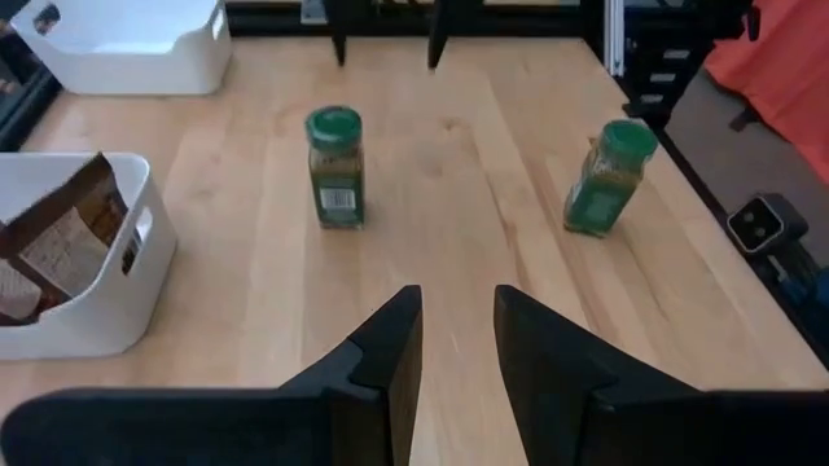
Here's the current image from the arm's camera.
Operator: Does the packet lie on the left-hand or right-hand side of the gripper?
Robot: I'd say left.
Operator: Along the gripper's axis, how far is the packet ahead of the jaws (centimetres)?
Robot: Looks like 13.7 cm.
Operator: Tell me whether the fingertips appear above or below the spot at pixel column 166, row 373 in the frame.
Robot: The fingertips appear above the spot at pixel column 166, row 373 in the frame.
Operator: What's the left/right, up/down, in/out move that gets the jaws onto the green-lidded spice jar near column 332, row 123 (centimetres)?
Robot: To get to the green-lidded spice jar near column 332, row 123: 7.7 cm left, 2.8 cm up and 23.8 cm forward.
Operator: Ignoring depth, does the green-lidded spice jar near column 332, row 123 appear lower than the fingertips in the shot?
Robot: No.
